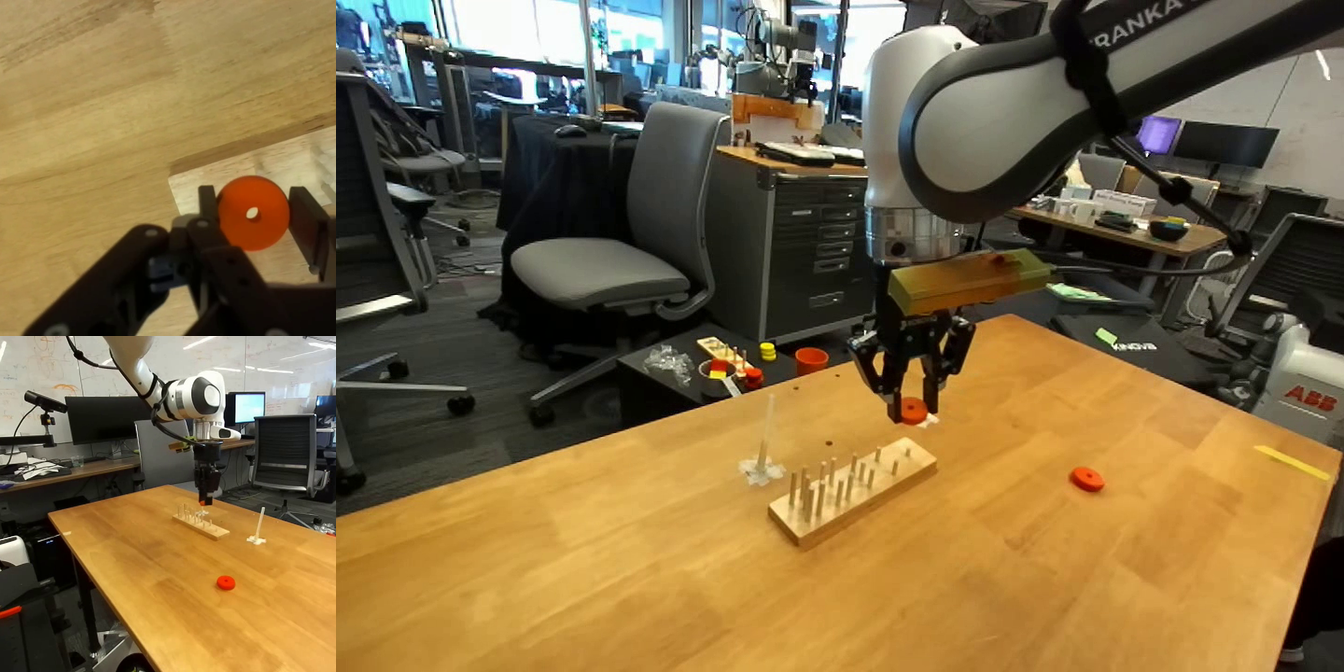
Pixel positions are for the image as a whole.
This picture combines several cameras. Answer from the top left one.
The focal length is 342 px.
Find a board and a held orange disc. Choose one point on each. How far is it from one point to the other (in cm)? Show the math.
Board: pixel (286, 161), depth: about 24.4 cm
Held orange disc: pixel (271, 215), depth: about 16.2 cm
Gap across the image: about 4.1 cm
Depth gap = 24.4 - 16.2 = 8.2 cm
Distance = sqrt(gap across the image^2 + depth gap^2) = sqrt(4.1^2 + 8.2^2) = 9.2 cm
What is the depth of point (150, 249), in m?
0.110
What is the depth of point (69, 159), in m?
0.280
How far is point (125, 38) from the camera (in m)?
0.252
